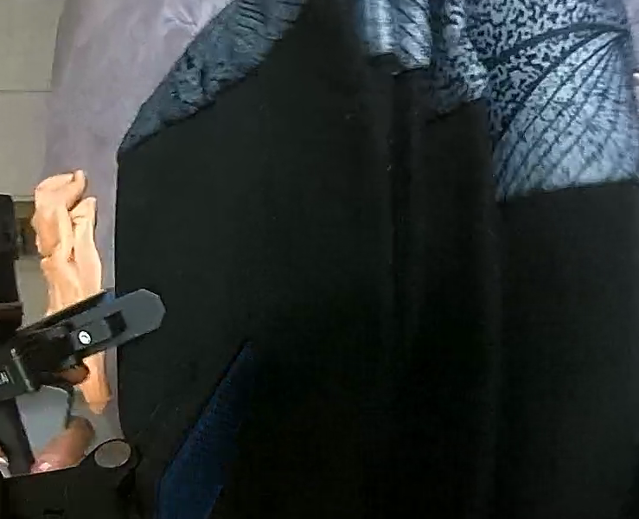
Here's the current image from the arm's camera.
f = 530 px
Find a patterned waistband. Give the pixel, then the depth in cm.
=> (539, 80), 9 cm
Could you estimate how far point (21, 355) is from the camera (cm)? Roughly is fine. Digits only.
=> 21
Taking 40 cm as the threshold, is the peach cloth beyond it from the camera? Reply YES or NO.
=> YES.
